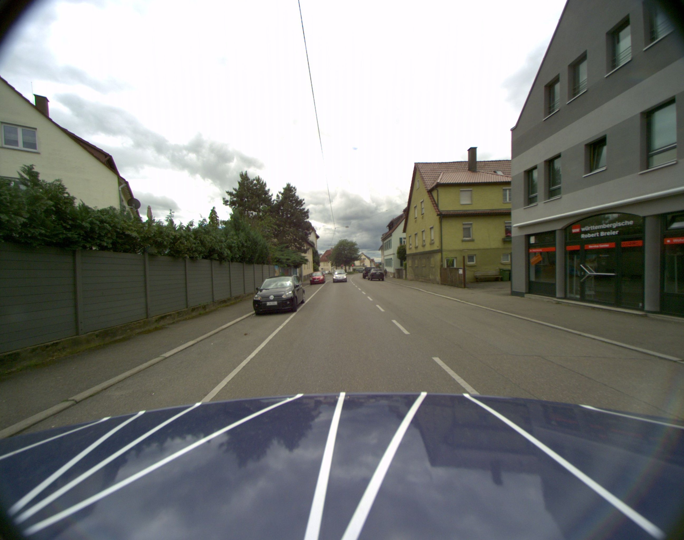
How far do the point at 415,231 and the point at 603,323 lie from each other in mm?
20262

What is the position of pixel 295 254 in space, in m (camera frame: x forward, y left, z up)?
(25.02, 5.01, 1.89)

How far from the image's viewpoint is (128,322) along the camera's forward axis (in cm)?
618

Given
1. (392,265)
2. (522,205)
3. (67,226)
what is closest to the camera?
(67,226)

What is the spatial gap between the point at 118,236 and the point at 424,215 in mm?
22348

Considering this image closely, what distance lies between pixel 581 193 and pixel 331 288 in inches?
655

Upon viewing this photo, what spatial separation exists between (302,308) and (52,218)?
25.4 feet

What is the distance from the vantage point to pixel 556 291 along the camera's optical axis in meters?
9.65

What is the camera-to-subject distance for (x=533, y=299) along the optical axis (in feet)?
34.6

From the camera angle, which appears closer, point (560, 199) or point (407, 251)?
point (560, 199)

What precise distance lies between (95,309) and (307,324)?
5017 millimetres

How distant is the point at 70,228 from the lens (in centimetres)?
473

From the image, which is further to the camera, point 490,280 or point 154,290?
point 490,280

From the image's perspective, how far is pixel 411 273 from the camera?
1106 inches

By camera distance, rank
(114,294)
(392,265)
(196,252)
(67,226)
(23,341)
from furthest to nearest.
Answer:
(392,265) > (196,252) > (114,294) > (67,226) > (23,341)

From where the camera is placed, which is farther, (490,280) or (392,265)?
(392,265)

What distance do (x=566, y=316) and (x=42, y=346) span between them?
43.4 ft

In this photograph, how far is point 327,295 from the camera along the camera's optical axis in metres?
15.6

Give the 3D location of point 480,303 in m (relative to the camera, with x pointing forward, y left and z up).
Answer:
(11.01, -6.30, -1.42)

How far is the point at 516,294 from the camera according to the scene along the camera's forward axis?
1152 cm

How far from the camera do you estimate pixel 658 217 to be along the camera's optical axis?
6.36 m

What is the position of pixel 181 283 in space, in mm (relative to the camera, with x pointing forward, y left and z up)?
(8323, 5624, -370)

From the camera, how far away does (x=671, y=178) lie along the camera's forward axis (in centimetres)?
609
